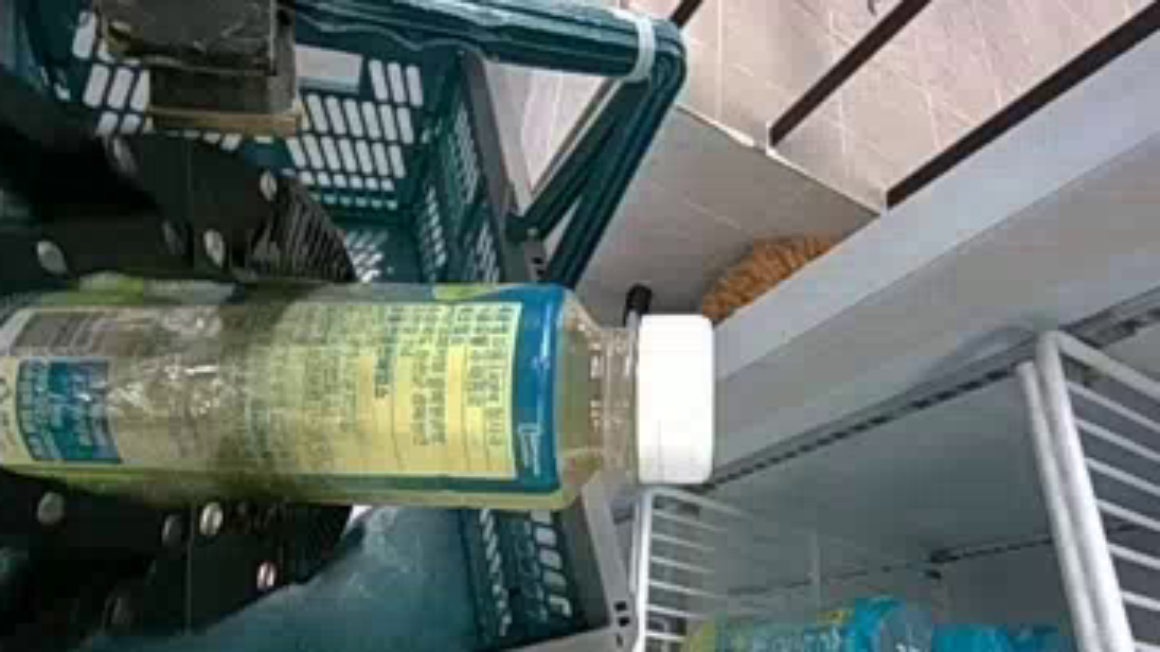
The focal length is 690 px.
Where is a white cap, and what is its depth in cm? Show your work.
Position in the image: (678, 373)
Endpoints: (675, 316), (675, 481)
Apparent span = 481 - 316 = 165 px
True span: about 3.9 cm
Depth = focal length * true span / apparent span = 690 * 3.9 / 165 = 16.3 cm
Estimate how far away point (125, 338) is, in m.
0.168
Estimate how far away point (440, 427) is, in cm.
15.3
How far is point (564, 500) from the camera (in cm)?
16.2
